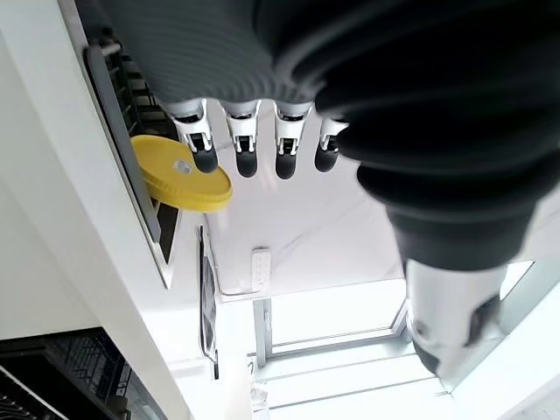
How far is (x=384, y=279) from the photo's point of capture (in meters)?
1.23

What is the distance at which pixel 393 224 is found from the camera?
71 millimetres

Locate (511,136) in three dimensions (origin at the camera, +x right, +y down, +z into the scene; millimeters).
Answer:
(39, -16, 47)

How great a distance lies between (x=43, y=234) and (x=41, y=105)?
95 millimetres

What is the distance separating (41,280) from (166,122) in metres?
0.36

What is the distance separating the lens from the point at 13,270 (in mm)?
249

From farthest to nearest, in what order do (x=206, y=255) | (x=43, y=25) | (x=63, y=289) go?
(x=206, y=255), (x=63, y=289), (x=43, y=25)

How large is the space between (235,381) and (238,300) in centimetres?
29.3

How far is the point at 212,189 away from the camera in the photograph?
0.43 m

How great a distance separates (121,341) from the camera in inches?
10.95

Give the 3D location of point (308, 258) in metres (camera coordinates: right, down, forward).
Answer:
(0.086, 0.126, 1.056)

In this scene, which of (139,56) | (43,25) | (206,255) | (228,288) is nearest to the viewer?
(139,56)

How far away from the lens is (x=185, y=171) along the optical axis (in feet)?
1.43

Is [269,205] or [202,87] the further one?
[269,205]

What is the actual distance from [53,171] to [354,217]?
0.89 m

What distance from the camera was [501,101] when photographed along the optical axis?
1.80 inches

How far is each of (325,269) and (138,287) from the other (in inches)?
36.17

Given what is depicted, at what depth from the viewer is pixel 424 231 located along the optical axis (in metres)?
0.06

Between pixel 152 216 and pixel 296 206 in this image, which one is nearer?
pixel 152 216

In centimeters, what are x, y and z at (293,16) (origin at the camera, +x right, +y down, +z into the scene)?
(0.1, -3.9, 5.1)

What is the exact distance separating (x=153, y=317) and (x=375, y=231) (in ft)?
2.91

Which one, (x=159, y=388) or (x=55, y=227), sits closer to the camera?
(x=55, y=227)

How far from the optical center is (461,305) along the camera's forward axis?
7.5 centimetres
